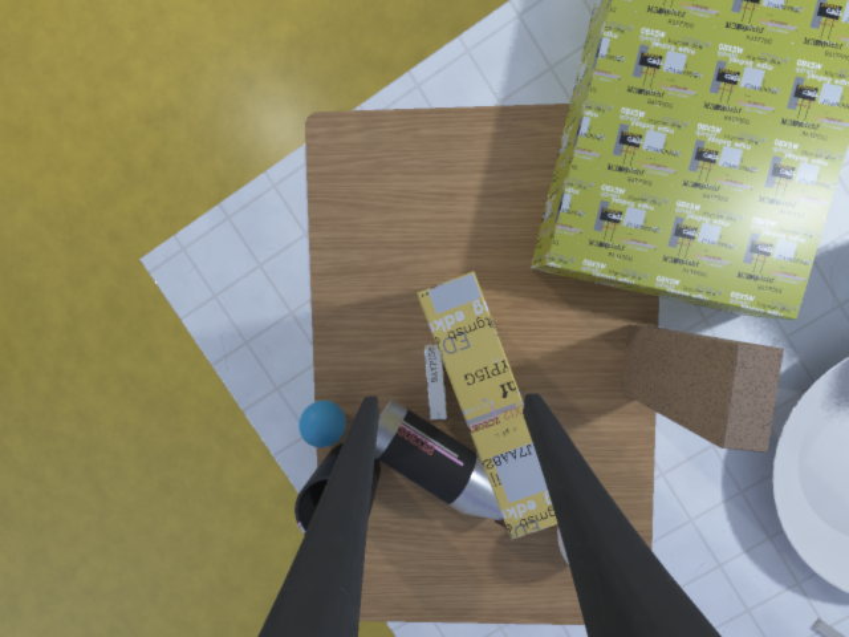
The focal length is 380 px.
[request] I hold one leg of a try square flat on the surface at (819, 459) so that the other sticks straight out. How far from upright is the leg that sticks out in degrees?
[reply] 0°
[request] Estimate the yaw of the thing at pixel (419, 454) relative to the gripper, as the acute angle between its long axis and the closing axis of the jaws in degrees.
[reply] 33°
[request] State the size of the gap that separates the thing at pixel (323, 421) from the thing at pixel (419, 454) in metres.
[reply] 0.018 m
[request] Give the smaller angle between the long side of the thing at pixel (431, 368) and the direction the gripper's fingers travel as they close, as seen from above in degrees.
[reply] 86°
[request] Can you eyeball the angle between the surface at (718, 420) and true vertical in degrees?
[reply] 1°
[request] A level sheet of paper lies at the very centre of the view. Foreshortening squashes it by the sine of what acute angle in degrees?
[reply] 85°
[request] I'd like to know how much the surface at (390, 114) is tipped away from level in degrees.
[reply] 3°
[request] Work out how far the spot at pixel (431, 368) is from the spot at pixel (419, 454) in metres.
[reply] 0.065 m
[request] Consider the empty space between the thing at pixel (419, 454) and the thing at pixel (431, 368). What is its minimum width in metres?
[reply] 0.004 m
